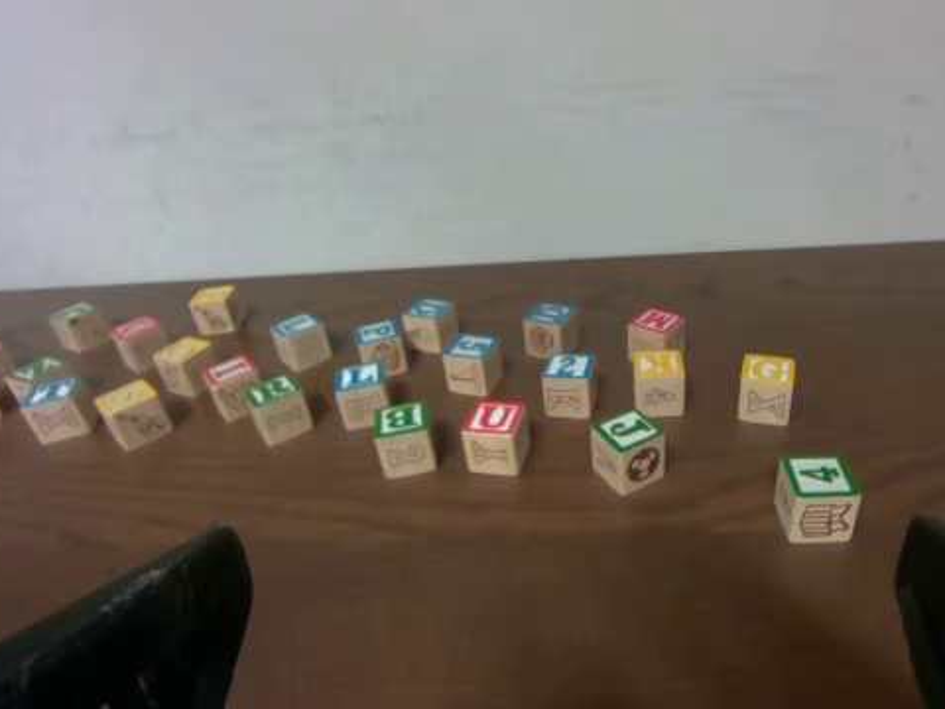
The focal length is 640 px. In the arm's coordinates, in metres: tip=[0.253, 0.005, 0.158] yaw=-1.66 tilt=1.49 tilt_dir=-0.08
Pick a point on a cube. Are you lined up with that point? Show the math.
Cube: at (816, 491)
Going straight down, the gripper lands: below the picture
Error right in the picture ~ 0.105 m
Error up in the picture ~ 0.164 m
Picture right, in the arm's axes = (cos(yaw), sin(yaw)) = (cos(-1.66), sin(-1.66)) = (-0.089, -0.996)
Picture up, in the arm's axes = (-sin(yaw), cos(yaw)) = (0.996, -0.089)
Move = error right * picture right + error up * picture up = 0.105 * (-0.089, -0.996) + 0.164 * (0.996, -0.089) = (0.154, -0.119) m
Goal = tip + move = (0.253, 0.005) + (0.154, -0.119) = (0.407, -0.114) m
Length of the move = sqrt(0.154**2 + (-0.119)**2) = 0.195 m
Lined up (within 0.02 m)? 0.195 >= 0.02, so no
